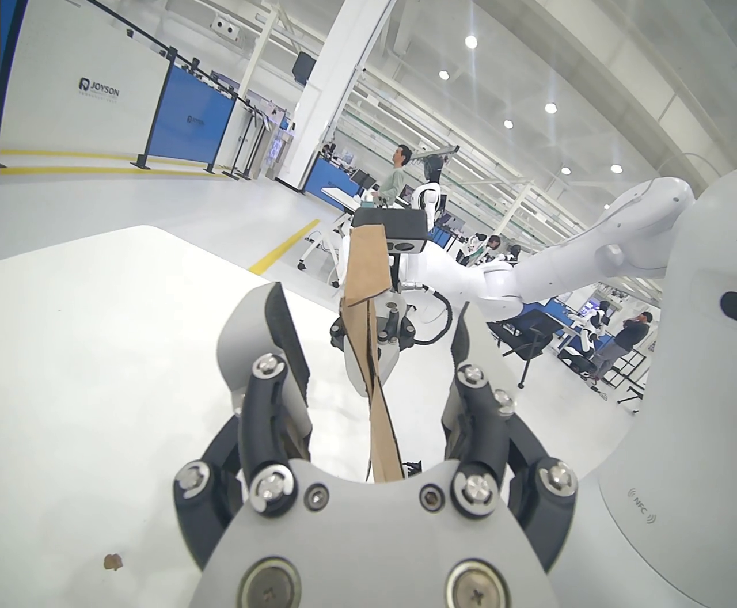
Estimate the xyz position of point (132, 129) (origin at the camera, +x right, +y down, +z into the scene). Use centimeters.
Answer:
(-235.1, -169.0, 247.0)

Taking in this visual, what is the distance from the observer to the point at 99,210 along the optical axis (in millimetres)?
1787

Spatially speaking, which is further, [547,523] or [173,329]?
[173,329]

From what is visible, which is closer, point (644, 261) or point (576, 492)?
point (576, 492)

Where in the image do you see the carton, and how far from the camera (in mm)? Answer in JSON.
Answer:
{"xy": [360, 277], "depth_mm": 125}

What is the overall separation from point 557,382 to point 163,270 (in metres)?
4.67

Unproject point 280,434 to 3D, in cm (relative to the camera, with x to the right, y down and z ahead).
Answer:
(-2.7, 3.7, 7.7)

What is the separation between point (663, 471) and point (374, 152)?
22.391ft

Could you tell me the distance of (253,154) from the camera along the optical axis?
474.8 cm

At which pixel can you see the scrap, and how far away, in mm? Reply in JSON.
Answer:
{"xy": [111, 561], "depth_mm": 181}

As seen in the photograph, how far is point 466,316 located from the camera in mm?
111

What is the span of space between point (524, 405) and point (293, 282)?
8.469 ft

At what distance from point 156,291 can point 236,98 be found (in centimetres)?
460.8

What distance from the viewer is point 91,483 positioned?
0.21 meters

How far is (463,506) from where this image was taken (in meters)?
0.06

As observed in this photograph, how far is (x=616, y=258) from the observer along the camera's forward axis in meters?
0.39

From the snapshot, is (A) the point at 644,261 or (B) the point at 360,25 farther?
(B) the point at 360,25

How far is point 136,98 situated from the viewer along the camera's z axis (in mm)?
2310

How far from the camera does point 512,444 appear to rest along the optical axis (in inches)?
2.97
